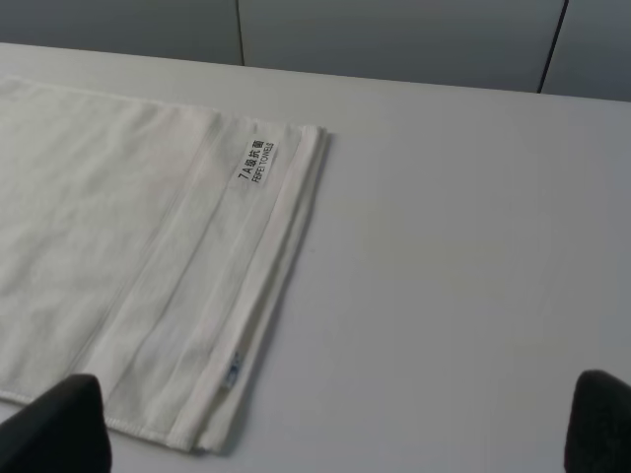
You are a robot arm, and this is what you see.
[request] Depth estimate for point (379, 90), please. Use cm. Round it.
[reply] Its depth is about 65 centimetres.
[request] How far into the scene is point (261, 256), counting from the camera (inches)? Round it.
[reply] Close to 19 inches.
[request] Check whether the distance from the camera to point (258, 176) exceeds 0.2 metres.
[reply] yes
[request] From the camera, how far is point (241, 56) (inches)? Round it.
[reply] Approximately 32 inches.
